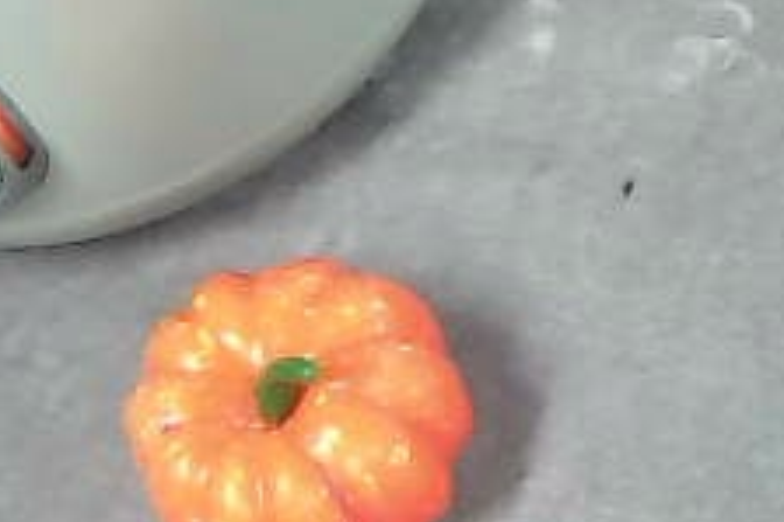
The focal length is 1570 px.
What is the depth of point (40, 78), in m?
0.375
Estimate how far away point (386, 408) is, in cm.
35.9
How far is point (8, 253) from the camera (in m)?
0.473
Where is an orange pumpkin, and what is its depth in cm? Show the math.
Location: (299, 418)
Edges: (146, 368), (450, 477)
Apparent size = √((450 − 146)² + (477 − 368)²) = 323 px
Actual size ≈ 7.8 cm
Distance from the camera = focal length × actual size ÷ apparent size = 1570 × 7.8 ÷ 323 = 37.9 cm
